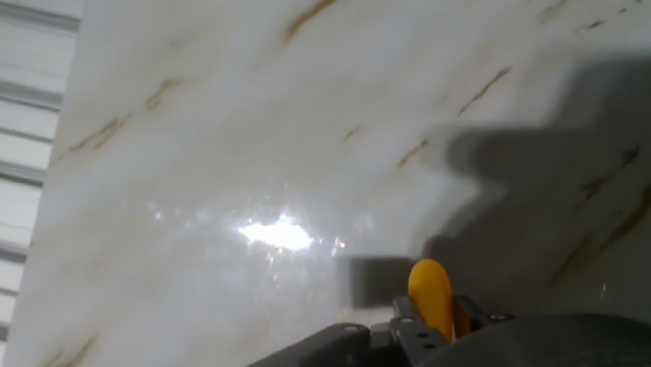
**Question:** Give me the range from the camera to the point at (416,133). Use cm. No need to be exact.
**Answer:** 29 centimeters

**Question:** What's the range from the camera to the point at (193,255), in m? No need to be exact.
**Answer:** 0.30 meters

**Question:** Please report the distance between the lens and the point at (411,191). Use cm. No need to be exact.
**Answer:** 29 centimeters

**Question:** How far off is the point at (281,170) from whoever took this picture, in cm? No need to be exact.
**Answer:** 30 centimeters

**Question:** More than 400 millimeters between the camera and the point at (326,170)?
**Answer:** no

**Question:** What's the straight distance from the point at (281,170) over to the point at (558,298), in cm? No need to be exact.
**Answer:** 17 centimeters

